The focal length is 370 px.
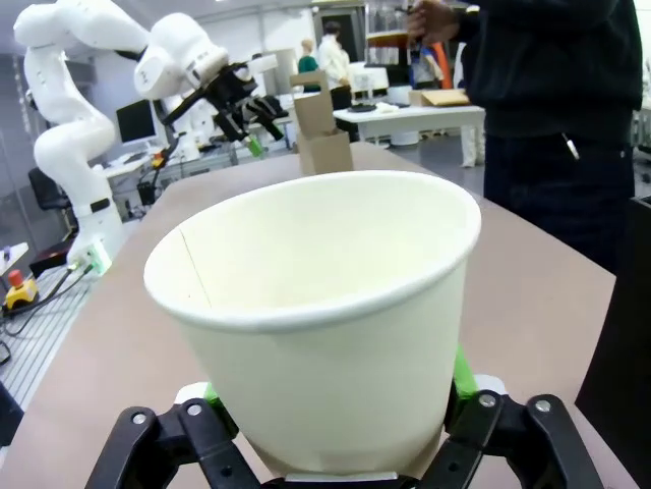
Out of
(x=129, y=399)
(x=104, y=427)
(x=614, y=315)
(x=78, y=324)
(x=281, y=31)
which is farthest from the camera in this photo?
(x=281, y=31)

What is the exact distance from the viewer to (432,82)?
204.97 inches

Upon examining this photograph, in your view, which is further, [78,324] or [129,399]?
[78,324]

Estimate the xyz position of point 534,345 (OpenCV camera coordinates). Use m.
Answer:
(0.162, 0.071, 0.250)

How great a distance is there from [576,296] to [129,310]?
47.9 cm

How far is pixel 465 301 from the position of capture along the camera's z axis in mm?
320

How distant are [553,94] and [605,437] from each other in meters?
0.454

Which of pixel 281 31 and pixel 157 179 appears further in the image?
pixel 281 31

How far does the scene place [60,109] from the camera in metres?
0.697

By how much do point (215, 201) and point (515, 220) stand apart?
1.881 ft

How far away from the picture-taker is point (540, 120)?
0.459 m

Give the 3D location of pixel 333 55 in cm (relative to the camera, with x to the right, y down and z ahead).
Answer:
(9.6, -233.7, 398.5)

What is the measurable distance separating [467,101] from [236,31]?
5365 millimetres

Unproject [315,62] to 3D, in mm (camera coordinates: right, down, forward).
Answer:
(-119, -2470, 4404)

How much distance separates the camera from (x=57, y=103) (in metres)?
0.683

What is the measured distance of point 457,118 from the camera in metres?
1.745

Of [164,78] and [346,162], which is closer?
[164,78]

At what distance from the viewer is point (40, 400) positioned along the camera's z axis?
263 mm

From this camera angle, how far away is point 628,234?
0.136 metres

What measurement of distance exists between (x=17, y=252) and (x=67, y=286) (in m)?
0.292

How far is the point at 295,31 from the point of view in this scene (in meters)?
5.776

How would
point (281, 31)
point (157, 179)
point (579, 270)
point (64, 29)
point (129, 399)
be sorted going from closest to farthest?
point (129, 399) → point (579, 270) → point (64, 29) → point (157, 179) → point (281, 31)

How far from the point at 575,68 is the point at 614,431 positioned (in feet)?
1.537
